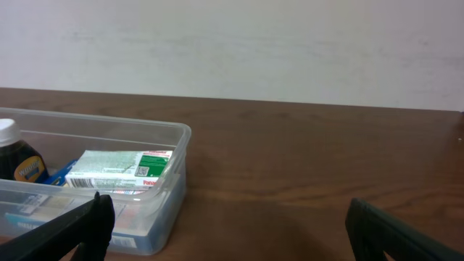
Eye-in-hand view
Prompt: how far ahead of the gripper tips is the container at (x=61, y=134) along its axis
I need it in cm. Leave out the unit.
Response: 21.9

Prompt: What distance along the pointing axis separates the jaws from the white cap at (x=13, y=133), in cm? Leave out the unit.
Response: 15.7

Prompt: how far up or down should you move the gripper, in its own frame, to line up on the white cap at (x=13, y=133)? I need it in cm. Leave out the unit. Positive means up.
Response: -3.9

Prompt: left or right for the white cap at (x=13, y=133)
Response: left

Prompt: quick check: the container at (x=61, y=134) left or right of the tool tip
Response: left

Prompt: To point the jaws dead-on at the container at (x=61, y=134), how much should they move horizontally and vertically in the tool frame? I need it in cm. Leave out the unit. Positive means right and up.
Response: -23.5, -7.0

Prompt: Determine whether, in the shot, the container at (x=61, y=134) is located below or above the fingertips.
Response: above

